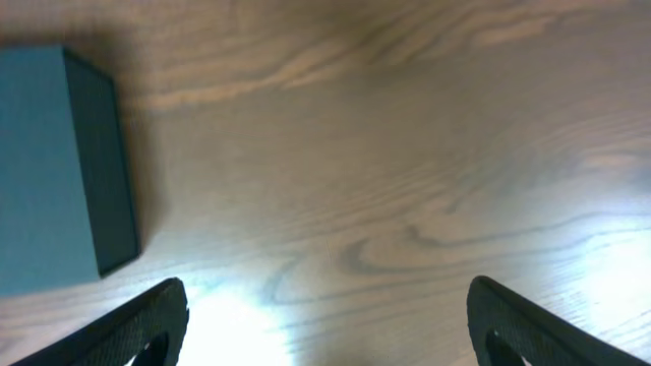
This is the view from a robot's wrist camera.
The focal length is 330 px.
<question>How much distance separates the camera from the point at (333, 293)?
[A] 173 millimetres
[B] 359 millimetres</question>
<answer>B</answer>
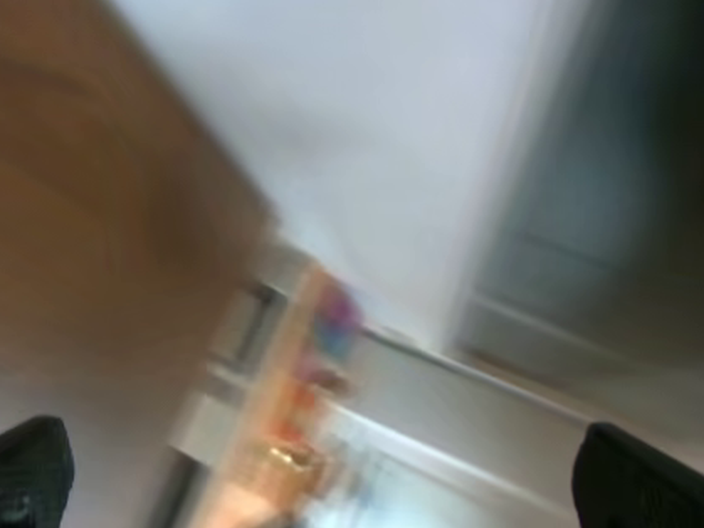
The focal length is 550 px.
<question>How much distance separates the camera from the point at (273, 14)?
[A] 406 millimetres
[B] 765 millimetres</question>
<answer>A</answer>
